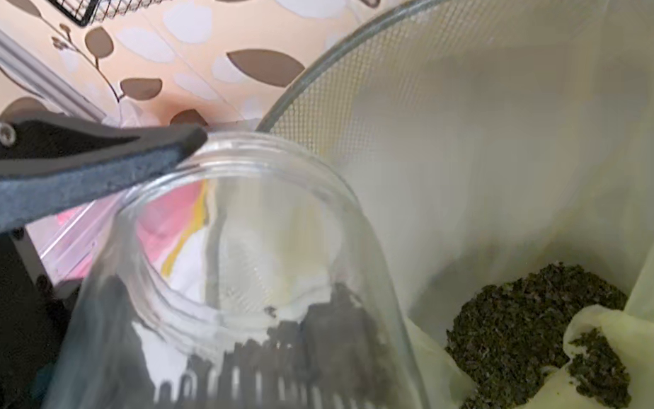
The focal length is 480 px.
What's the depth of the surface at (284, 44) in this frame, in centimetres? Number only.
59.8

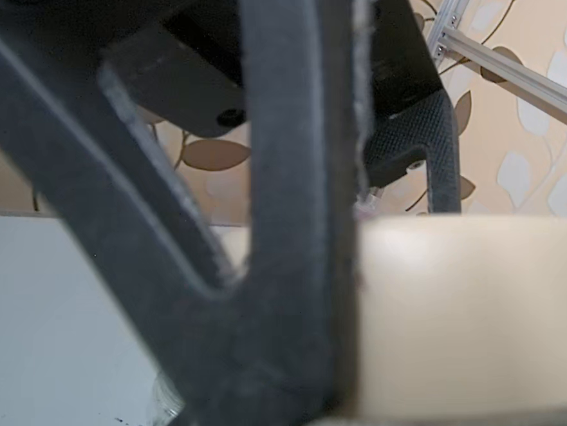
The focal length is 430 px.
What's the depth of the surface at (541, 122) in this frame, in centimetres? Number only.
59.5

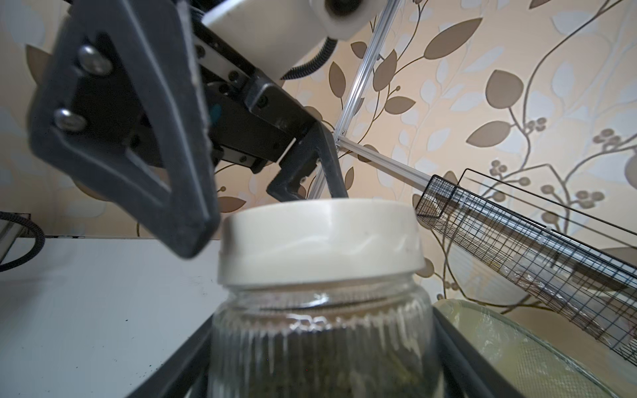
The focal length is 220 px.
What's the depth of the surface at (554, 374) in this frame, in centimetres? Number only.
29.9

